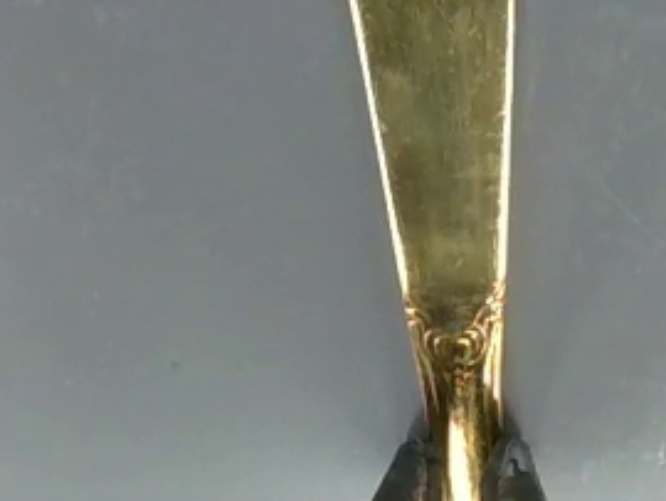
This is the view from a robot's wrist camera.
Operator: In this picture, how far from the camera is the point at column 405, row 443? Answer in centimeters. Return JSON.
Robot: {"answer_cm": 14.2}
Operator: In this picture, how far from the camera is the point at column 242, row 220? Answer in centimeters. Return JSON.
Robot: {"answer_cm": 12.8}
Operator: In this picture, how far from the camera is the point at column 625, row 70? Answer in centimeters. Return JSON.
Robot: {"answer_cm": 11.2}
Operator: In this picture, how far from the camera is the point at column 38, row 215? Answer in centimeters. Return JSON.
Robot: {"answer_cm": 13.0}
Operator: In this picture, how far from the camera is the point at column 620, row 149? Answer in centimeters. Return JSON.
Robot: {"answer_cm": 11.8}
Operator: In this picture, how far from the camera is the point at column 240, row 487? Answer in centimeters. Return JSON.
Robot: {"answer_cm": 15.3}
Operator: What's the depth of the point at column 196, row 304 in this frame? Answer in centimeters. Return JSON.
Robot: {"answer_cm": 13.5}
